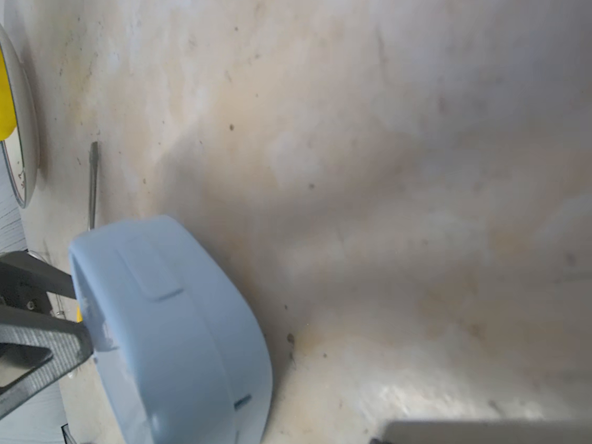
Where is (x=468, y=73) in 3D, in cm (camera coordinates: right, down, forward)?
(2.9, -2.4, 7.0)

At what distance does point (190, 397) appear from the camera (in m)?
0.091

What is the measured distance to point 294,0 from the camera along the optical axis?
94mm

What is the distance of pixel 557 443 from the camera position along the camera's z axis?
0.224 ft

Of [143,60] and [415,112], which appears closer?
[415,112]

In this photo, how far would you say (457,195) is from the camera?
74mm

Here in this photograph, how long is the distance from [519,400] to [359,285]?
0.120 ft

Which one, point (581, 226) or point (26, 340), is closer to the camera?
point (581, 226)

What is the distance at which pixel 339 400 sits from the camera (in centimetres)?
10.3

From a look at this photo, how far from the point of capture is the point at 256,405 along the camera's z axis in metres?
0.107

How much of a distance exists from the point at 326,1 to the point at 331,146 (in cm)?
3.0

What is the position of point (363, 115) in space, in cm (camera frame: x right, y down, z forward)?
(1.4, -2.2, 8.5)

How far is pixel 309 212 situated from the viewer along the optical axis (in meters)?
0.100

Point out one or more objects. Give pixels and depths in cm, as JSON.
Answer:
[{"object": "blue casing", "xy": [186, 350], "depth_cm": 9.4}]

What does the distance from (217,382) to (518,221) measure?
0.079 m

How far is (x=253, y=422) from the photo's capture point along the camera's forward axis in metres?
0.109

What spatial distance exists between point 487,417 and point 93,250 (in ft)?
0.367

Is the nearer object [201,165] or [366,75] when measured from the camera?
[366,75]
